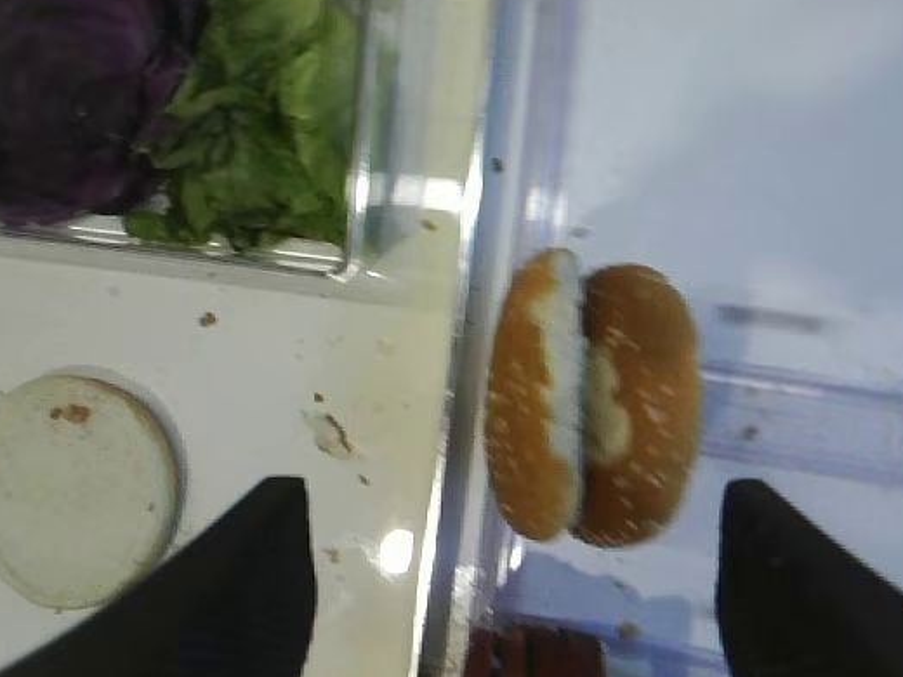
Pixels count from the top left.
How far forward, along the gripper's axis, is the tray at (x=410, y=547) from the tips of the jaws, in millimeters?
approx. 180 mm

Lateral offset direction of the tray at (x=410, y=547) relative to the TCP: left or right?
left

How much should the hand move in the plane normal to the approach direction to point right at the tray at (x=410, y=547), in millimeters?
41 mm to the left, then 138 mm down

